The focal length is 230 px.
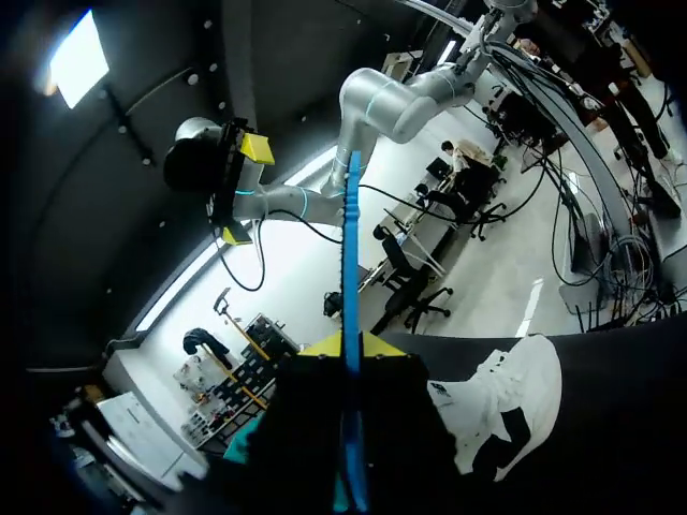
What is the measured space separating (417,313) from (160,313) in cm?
364.3

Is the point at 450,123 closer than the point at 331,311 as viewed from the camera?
No

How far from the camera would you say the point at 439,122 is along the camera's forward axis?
4.087 m

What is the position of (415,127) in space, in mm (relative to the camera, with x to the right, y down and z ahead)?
(133, -249, 386)

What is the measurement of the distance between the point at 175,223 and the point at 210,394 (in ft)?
8.303

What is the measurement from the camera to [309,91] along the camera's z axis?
290.5 centimetres

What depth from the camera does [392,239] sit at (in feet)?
7.612

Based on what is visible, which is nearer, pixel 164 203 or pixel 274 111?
pixel 164 203

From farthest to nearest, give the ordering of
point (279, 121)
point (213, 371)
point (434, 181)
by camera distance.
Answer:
point (434, 181) → point (279, 121) → point (213, 371)

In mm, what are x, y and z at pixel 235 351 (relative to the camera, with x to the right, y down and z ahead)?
(-1566, 1372, 2637)

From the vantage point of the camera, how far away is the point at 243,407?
7.006ft

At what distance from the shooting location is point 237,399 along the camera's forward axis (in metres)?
2.164

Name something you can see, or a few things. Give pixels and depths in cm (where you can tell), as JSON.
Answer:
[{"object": "shoe", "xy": [499, 412], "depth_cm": 14.0}, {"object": "insole", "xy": [351, 247]}]

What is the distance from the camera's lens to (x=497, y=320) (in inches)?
52.38

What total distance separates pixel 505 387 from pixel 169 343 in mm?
3907

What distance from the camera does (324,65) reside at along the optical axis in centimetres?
261.7

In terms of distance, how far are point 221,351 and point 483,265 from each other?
121.38 inches

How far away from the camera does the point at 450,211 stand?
370.7 centimetres
